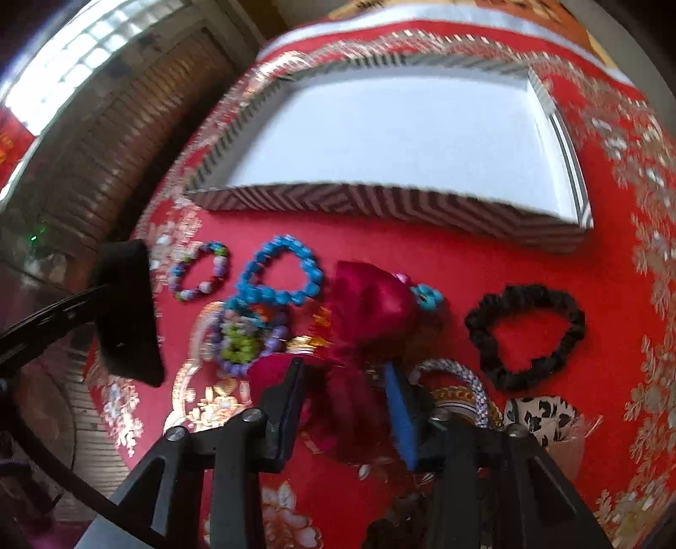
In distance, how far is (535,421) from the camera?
94mm

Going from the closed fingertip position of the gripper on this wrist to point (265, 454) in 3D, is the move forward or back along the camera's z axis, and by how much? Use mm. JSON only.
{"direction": "back", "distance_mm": 67}

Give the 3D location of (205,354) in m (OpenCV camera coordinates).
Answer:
(-0.110, 0.045, 0.190)

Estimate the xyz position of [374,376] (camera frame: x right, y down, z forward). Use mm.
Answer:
(16, 35, 115)

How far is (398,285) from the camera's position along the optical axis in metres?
0.109

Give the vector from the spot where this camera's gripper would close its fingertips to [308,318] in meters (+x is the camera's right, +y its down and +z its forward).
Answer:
(-0.021, -0.024, 0.037)

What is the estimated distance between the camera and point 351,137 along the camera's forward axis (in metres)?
0.208

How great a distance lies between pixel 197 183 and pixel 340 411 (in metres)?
0.259

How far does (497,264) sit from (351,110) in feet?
0.713

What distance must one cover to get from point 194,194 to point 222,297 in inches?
4.33

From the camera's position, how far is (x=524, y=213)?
0.344ft

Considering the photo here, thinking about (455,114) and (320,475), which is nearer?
(320,475)

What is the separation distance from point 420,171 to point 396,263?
0.259ft

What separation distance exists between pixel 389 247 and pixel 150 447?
0.301 m

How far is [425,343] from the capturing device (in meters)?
0.136

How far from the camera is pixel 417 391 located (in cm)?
9.0

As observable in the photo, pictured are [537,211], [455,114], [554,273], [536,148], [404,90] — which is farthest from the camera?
[404,90]

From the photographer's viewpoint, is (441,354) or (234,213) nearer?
(441,354)

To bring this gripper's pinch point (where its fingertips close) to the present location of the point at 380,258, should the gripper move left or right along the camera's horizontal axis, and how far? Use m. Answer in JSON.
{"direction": "right", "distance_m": 0.024}

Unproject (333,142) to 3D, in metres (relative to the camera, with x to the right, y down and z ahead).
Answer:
(-0.006, -0.148, 0.213)

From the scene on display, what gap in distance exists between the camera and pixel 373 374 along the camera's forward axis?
116mm

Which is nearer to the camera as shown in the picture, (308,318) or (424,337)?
(424,337)

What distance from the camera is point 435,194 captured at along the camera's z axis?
0.122m

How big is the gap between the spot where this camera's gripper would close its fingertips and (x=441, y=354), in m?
0.055

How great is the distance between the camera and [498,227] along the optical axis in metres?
0.126

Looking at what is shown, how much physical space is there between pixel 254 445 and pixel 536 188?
22.0cm

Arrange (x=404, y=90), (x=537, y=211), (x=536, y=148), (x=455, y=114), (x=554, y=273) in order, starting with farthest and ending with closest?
(x=404, y=90) > (x=455, y=114) > (x=536, y=148) > (x=554, y=273) > (x=537, y=211)
